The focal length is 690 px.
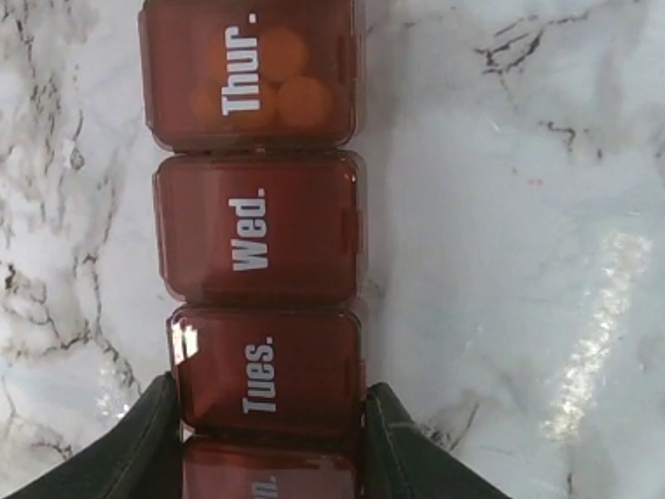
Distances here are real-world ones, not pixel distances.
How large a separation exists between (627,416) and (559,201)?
0.052 m

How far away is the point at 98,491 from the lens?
8.3 centimetres

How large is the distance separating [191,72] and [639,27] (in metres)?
0.088

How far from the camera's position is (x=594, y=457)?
0.157 meters

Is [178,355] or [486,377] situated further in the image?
[486,377]

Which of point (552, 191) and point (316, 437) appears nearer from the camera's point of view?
point (316, 437)

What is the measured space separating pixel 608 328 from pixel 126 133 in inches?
4.66

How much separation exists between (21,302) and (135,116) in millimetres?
59

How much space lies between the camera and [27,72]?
0.163 m

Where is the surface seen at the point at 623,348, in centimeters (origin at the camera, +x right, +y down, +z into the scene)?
(6.4, 2.2, 15.1)

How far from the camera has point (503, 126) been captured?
0.147 metres

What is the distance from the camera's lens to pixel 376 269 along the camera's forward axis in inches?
6.20

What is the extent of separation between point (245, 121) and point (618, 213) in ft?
0.267

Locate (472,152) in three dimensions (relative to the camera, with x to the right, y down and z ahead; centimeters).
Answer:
(3.0, -2.0, 14.9)

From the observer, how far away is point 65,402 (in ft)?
0.585

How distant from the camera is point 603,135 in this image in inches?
5.68

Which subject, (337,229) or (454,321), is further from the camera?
(454,321)

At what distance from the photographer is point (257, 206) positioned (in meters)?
0.121

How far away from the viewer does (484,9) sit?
0.144 metres

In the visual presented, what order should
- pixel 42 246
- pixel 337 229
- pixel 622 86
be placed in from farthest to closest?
1. pixel 42 246
2. pixel 622 86
3. pixel 337 229

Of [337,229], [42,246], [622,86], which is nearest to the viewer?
[337,229]

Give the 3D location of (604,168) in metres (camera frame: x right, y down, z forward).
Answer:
(0.056, -0.017, 0.145)

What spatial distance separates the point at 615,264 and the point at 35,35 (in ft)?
0.462
